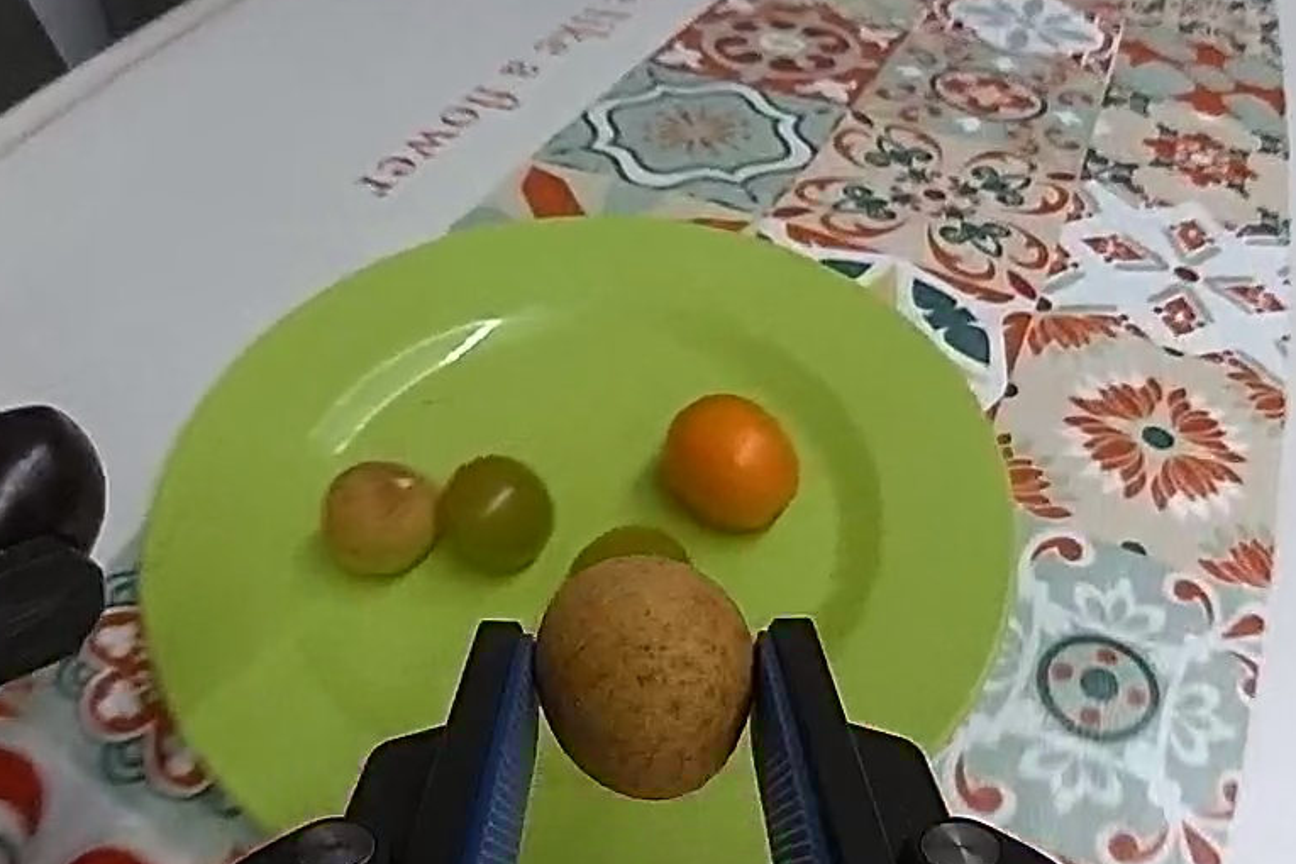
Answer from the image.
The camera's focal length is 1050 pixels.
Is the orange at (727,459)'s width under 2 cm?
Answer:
no
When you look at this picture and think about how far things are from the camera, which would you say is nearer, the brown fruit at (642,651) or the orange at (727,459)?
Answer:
the brown fruit
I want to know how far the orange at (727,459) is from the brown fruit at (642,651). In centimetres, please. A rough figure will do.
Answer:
14 cm
